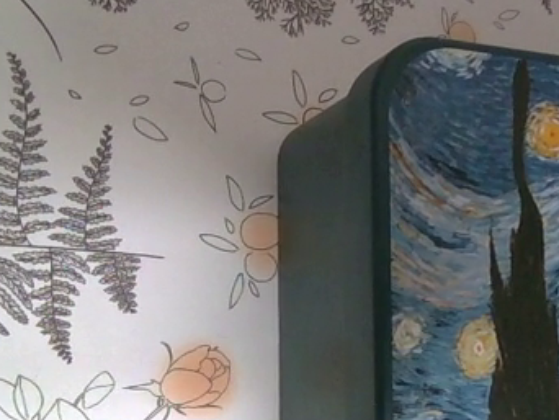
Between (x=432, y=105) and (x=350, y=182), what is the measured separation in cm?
2.2

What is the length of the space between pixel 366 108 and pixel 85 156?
8.7 cm

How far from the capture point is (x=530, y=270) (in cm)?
12.3

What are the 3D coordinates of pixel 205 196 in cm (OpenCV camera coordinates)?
(-2.0, -0.3, 18.2)

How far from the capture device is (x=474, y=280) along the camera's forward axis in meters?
0.119

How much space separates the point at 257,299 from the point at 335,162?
6.3 centimetres

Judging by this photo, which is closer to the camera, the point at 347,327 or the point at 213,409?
the point at 347,327

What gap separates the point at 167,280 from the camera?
0.583ft

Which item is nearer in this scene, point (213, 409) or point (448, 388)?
point (448, 388)

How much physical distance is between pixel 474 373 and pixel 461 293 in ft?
0.052

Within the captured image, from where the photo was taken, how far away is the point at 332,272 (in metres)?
0.137

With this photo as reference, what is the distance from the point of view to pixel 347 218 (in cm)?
12.8

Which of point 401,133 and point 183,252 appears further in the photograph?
point 183,252

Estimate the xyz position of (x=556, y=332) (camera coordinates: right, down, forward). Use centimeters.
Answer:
(5.7, 2.5, 12.4)

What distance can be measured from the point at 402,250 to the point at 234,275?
0.076 m

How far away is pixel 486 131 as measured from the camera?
0.401 ft

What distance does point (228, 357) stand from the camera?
0.592ft

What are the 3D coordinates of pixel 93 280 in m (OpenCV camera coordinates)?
(-0.048, 0.018, 0.173)

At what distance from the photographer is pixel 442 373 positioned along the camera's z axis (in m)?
0.116

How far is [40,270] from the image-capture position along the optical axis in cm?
16.9

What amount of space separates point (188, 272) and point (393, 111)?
85 millimetres
